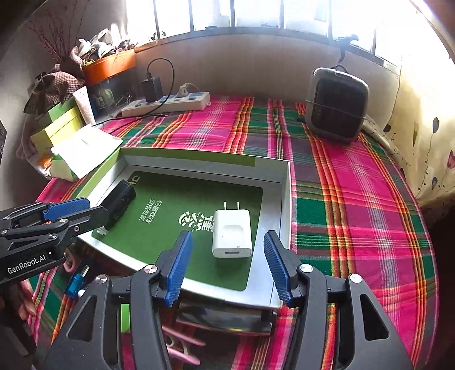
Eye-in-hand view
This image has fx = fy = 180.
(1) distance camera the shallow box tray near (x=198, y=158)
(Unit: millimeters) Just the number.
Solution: 211
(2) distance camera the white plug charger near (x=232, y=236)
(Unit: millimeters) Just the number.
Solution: 143
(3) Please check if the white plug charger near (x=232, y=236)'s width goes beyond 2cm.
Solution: Yes.
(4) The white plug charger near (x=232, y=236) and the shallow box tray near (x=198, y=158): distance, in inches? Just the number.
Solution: 4.3
